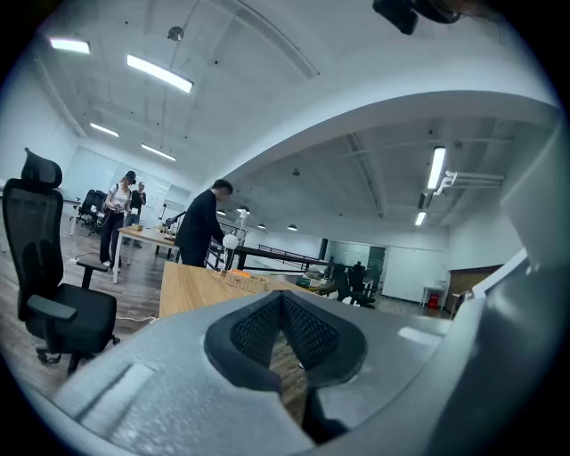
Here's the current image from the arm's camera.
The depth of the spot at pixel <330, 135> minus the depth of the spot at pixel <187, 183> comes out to -3.43m.
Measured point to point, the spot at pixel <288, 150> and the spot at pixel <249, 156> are 0.70m apart.
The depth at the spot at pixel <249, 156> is 1.81m.
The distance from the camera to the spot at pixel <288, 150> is 1.40m.
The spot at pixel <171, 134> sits 3.15m from the camera.
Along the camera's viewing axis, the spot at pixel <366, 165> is 2.69m out.
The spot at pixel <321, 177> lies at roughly 3.89m from the camera.
